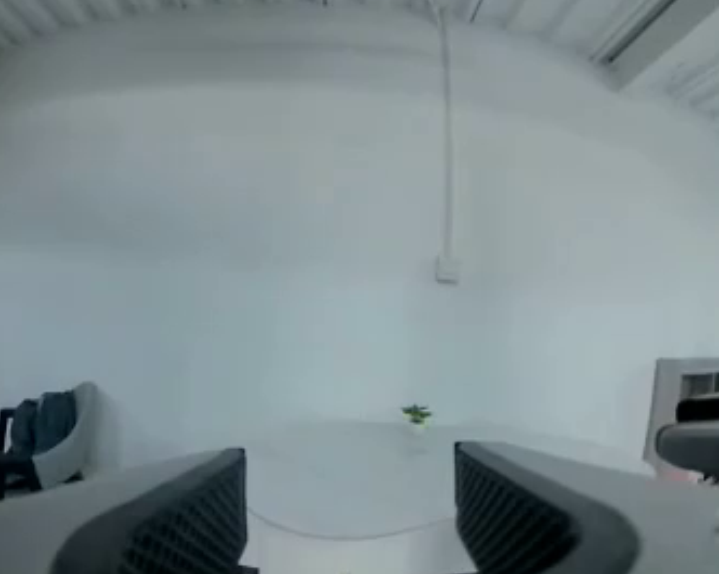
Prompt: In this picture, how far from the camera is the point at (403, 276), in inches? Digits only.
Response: 43.7

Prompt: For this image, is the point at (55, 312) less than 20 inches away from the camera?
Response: no

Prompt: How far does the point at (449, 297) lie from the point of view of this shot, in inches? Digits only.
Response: 44.1

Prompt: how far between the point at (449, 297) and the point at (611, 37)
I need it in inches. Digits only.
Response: 58.9

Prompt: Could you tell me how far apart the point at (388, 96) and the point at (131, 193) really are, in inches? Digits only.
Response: 41.4

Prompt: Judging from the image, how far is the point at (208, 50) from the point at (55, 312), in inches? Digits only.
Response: 48.6

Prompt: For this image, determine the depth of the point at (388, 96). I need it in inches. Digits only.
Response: 45.3

